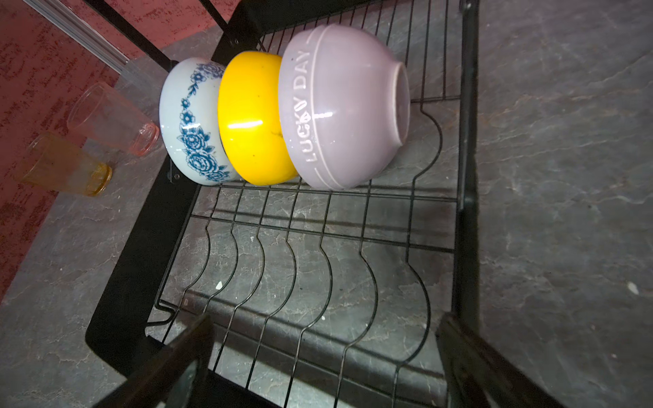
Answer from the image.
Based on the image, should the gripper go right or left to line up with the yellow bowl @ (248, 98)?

left

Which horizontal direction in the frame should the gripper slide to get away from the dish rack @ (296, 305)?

right

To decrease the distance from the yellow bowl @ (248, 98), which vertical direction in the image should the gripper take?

up

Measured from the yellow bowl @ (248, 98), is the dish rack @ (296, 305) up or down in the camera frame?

down

